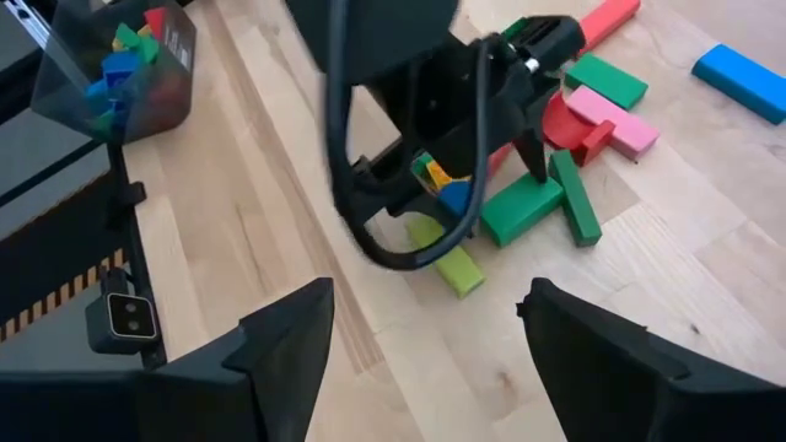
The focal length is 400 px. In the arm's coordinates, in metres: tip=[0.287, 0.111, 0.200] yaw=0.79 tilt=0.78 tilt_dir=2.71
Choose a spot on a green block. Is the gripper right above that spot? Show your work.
Green block: pixel (623, 90)
Going straight down, the gripper lands at: (502, 344)
Gap right in the picture ≈ 0.116 m
Gap up in the picture ≈ 0.200 m
Picture right, in the arm's axes = (cos(yaw), sin(yaw)) = (cos(0.79), sin(0.79)) = (0.704, 0.710)
Picture up, in the arm's axes = (-sin(yaw), cos(yaw)) = (-0.710, 0.704)
Move = gap right * picture right + gap up * picture up = 0.116 * (0.704, 0.710) + 0.200 * (-0.710, 0.704) = (-0.060, 0.223) m
Target = tip + move = (0.287, 0.111) + (-0.060, 0.223) = (0.227, 0.334) m
Length of the move = sqrt((-0.060)^2 + 0.223^2) = 0.231 m
Lined up (within 0.02 m)? 0.231 >= 0.02, so no
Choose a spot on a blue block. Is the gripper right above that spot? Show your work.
Blue block: pixel (725, 68)
Going straight down, the gripper lands at: (502, 344)
Gap right in the picture ≈ 0.190 m
Gap up in the picture ≈ 0.205 m
Picture right, in the arm's axes = (cos(yaw), sin(yaw)) = (cos(0.79), sin(0.79)) = (0.704, 0.710)
Picture up, in the arm's axes = (-sin(yaw), cos(yaw)) = (-0.710, 0.704)
Move = gap right * picture right + gap up * picture up = 0.190 * (0.704, 0.710) + 0.205 * (-0.710, 0.704) = (-0.012, 0.279) m
Target = tip + move = (0.287, 0.111) + (-0.012, 0.279) = (0.275, 0.390) m
Length of the move = sqrt((-0.012)^2 + 0.279^2) = 0.279 m
Lined up (within 0.02 m)? 0.279 >= 0.02, so no
